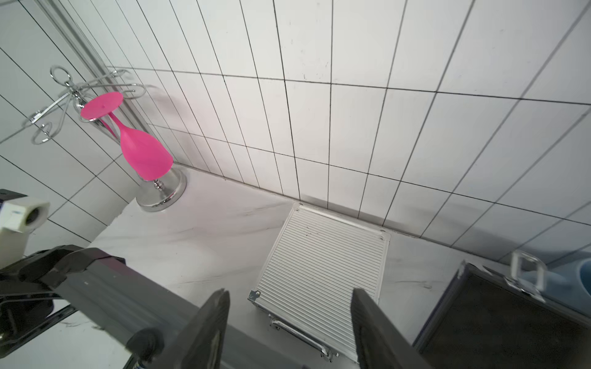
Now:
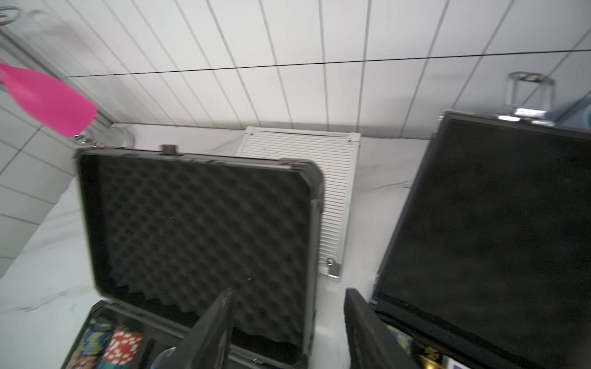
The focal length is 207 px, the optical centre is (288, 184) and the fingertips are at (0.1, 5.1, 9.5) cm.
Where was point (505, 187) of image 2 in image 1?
[511, 331]
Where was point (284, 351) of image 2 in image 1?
out of view
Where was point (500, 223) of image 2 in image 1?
[507, 356]
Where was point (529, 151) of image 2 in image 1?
[527, 312]
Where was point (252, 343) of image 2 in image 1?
out of view
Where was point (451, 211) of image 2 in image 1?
[467, 336]
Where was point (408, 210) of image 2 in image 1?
[432, 324]
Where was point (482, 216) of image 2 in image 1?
[493, 347]
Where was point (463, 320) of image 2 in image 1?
out of view
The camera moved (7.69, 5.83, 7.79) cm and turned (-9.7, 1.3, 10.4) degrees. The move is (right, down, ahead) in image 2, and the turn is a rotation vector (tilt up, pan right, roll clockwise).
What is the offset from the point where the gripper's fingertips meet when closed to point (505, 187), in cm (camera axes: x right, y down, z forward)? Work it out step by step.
In image 1: (511, 331)
Lens distortion: small, but non-square pixels can throw off triangulation
Estimated depth ≈ 15.7 cm
Right of the camera = (x - centre x) × depth / focal length = (505 - 288) × 15.7 / 207 = 16.5 cm
Down from the camera = (y - centre y) × depth / focal length = (187 - 184) × 15.7 / 207 = 0.2 cm
From the fingertips = (right, down, depth) - fingertips = (16.5, 0.2, 15.7) - (0.1, 5.1, 9.5) = (16.4, -4.9, 6.2) cm
Between the fingers? no
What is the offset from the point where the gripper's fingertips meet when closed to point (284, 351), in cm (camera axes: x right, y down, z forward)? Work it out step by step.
In image 1: out of view, so can't triangulate
Estimated depth ≈ 24.1 cm
Right of the camera ≈ -0.5 cm
Down from the camera ≈ 18.3 cm
From the fingertips = (right, down, depth) - fingertips = (-0.5, 18.3, 24.1) - (0.1, 5.1, 9.5) = (-0.6, 13.2, 14.6) cm
Between the fingers? no
